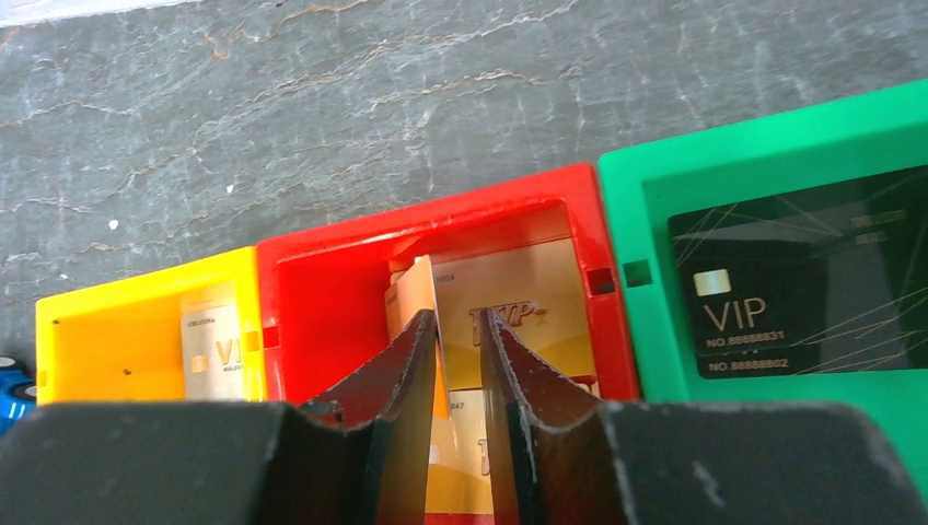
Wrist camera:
1. What translation vector, in centimetres, points from the camera to the card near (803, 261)? Axes: x right, y up, z backward.
12.2, 0.1, -16.7
